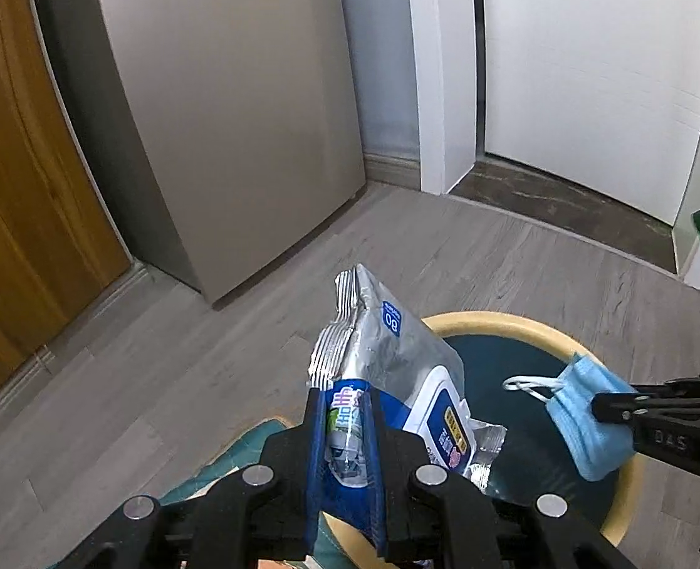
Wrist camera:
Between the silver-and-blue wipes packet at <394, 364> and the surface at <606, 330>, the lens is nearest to the silver-and-blue wipes packet at <394, 364>.
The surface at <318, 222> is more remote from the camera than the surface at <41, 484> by 18 in.
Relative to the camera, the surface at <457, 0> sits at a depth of 30 in.
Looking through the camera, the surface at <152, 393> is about 25 in away.
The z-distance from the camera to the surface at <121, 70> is 17 in.
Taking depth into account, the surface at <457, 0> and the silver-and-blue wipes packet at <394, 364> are 40 in apart.
